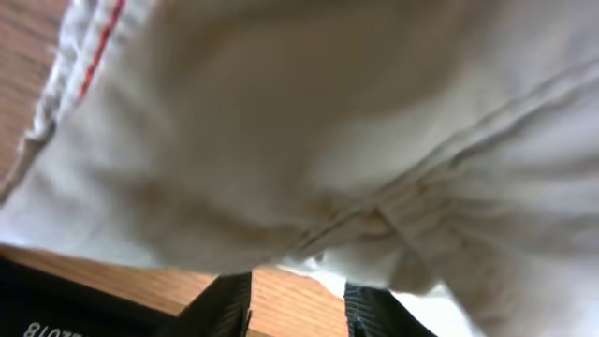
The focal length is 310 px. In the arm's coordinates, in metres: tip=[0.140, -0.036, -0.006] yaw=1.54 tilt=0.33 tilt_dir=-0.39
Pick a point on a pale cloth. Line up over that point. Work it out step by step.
Pale cloth: at (348, 139)
Spot straight below the gripper: (298, 271)
Gap right in the picture ≈ 0.010 m
Gap up in the picture ≈ 0.048 m
Picture right, in the arm's axes = (cos(yaw), sin(yaw)) = (cos(1.54), sin(1.54)) = (0.031, 1.000)
Picture up, in the arm's axes = (-sin(yaw), cos(yaw)) = (-1.000, 0.031)
Move = gap right * picture right + gap up * picture up = 0.010 * (0.031, 1.000) + 0.048 * (-1.000, 0.031) = (-0.048, 0.011) m
New position = tip + move = (0.140, -0.036) + (-0.048, 0.011) = (0.092, -0.025) m
Distance to move = sqrt((-0.048)^2 + 0.011^2) = 0.049 m
Lined up before the move (within 0.02 m)? 0.049 >= 0.02, so no
